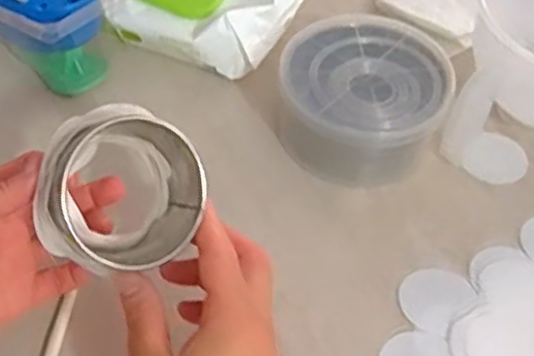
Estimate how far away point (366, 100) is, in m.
0.504
